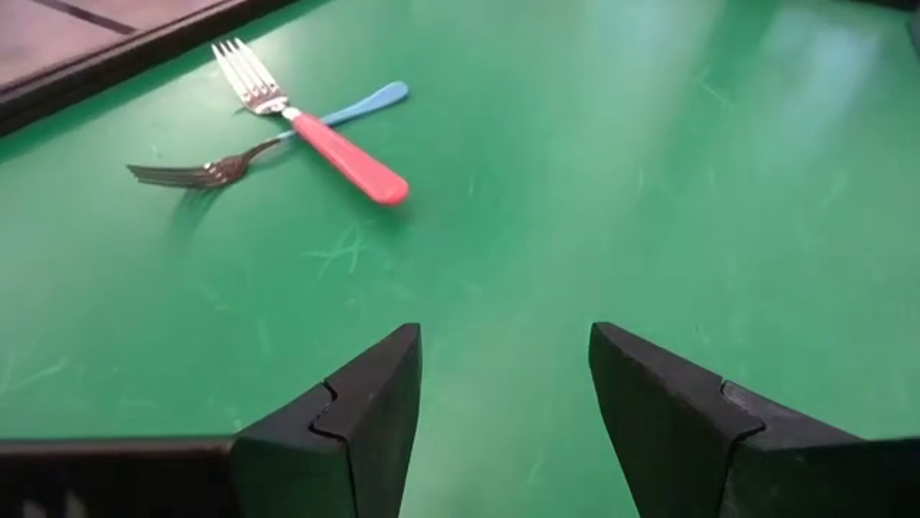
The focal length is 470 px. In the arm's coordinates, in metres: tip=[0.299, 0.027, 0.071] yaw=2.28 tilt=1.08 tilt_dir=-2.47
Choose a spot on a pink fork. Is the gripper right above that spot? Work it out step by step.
Pink fork: at (324, 140)
Where the gripper would land: (478, 461)
Gap right in the image ≈ -0.087 m
Gap up in the image ≈ 0.168 m
Image right, in the arm's axes = (cos(yaw), sin(yaw)) = (cos(2.28), sin(2.28)) = (-0.651, 0.759)
Image up, in the arm's axes = (-sin(yaw), cos(yaw)) = (-0.759, -0.651)
Move = gap right · image right + gap up · image up = -0.087 · (-0.651, 0.759) + 0.168 · (-0.759, -0.651) = (-0.071, -0.175) m
Goal = tip + move = (0.299, 0.027) + (-0.071, -0.175) = (0.228, -0.148) m
Length of the move = √((-0.071)² + (-0.175)²) = 0.189 m
Lined up (within 0.02 m)? 0.189 ≥ 0.02, so no
